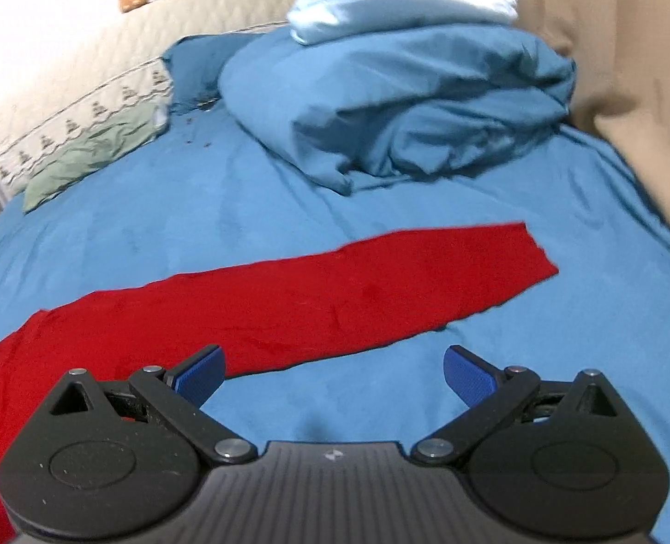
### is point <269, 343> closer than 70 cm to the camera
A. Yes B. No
A

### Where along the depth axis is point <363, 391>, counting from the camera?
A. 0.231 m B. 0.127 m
A

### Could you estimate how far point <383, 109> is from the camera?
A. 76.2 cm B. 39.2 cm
B

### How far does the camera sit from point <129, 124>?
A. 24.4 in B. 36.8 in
B

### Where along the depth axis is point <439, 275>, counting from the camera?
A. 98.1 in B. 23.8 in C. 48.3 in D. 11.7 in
D

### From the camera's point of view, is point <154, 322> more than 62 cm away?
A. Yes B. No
B

